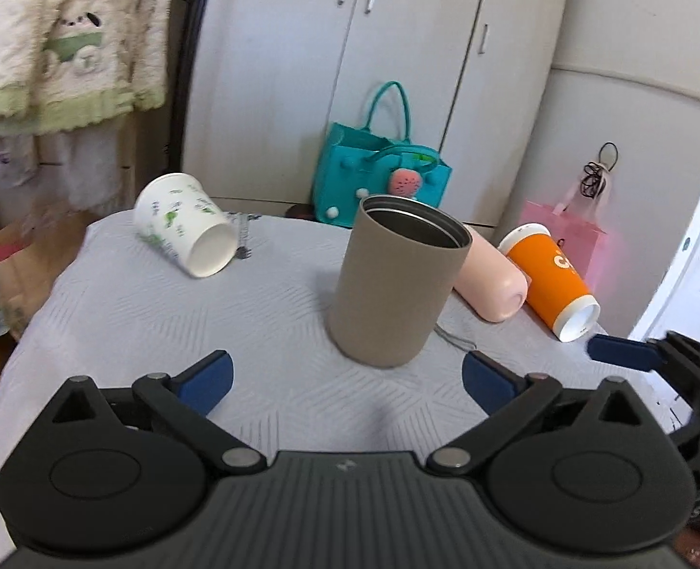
Work out how far pixel (473, 254) is from the camera's viewpoint.
Answer:
341 millimeters
Locate the taupe metal cup and estimate the distance from the camera (millimetres).
Answer:
(395, 281), 207 millimeters
Is the distance from the camera to pixel (470, 333) smaller than the distance from the camera to pixel (121, 1)?
Answer:
yes
Point to the white patterned table, then give the depth in millimetres.
Answer:
(147, 320), 223 millimeters
Can you measure the orange cup at pixel (551, 281) to pixel (421, 18)?
Answer:
789 millimeters
For the pink cup and pixel (121, 25), which is farther from the camera?
Answer:
pixel (121, 25)
